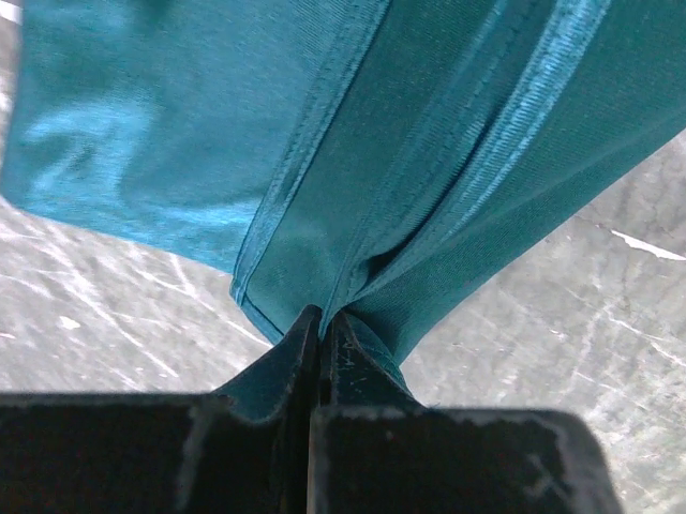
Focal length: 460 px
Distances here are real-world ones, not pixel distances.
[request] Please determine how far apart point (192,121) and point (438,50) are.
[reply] around 82 millimeters
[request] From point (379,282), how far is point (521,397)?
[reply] around 115 millimeters
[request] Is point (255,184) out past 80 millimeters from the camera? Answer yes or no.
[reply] yes
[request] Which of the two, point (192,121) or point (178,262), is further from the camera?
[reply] point (178,262)
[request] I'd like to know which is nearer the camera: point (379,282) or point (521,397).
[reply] point (379,282)
